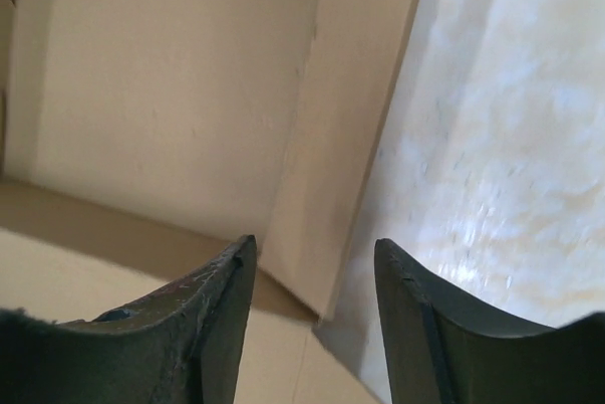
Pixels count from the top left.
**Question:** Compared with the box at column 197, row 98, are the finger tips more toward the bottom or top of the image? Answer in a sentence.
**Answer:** The finger tips are nearer the bottom of the image than the box at column 197, row 98.

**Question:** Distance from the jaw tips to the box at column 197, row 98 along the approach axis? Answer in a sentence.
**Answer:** To be level with the box, the gripper must still advance 12.6 centimeters.

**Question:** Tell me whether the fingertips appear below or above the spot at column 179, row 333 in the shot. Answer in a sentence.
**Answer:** The fingertips appear above the spot at column 179, row 333 in the shot.

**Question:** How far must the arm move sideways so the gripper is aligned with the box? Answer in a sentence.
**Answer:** Measured sideways from the fingers, the position of the box is 7.4 centimeters to the left.

